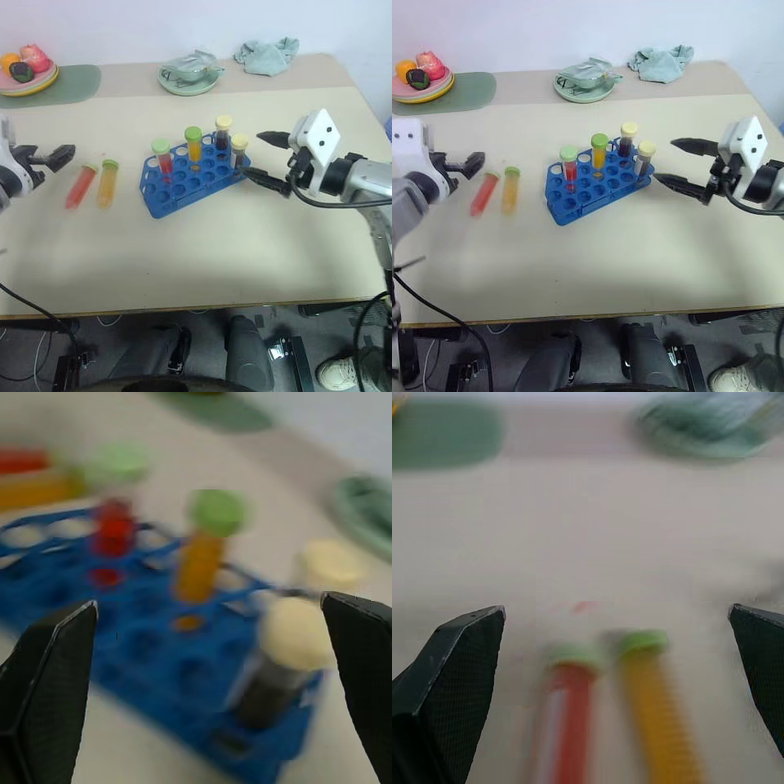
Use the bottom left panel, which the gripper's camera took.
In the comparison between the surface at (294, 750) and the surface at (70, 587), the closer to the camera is the surface at (294, 750).
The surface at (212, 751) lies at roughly 9.0 in from the camera.
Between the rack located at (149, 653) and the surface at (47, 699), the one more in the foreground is the surface at (47, 699).
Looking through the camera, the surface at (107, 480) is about 9.2 in away.
